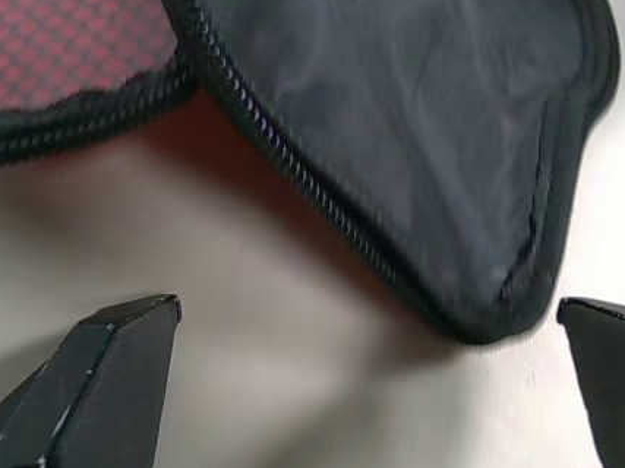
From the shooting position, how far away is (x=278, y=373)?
0.377 feet

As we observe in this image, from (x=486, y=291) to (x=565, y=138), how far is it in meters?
0.07

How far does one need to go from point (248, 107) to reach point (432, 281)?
0.176ft

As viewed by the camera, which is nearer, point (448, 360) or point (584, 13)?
point (448, 360)

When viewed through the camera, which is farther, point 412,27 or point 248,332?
point 412,27

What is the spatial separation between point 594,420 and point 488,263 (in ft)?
0.16

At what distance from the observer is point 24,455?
0.06 meters

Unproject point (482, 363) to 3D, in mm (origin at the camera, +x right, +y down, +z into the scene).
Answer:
(39, 30, 131)

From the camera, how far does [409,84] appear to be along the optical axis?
0.14 m

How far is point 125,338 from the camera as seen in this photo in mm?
76

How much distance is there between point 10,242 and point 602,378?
0.10 meters

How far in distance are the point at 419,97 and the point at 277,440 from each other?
86 mm

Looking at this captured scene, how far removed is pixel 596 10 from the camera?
222mm

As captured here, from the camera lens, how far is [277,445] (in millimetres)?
108

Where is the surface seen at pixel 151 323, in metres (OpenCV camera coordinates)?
(-0.024, 0.014, 0.087)

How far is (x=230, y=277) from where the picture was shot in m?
0.12

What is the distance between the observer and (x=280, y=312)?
12.1cm

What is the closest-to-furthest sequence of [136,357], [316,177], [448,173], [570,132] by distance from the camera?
1. [136,357]
2. [316,177]
3. [448,173]
4. [570,132]

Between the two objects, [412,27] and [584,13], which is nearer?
[412,27]

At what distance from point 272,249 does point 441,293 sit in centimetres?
3.8

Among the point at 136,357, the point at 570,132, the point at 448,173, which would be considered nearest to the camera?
the point at 136,357

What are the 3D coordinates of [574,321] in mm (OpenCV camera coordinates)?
(46, 15, 99)

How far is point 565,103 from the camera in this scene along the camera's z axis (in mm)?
179
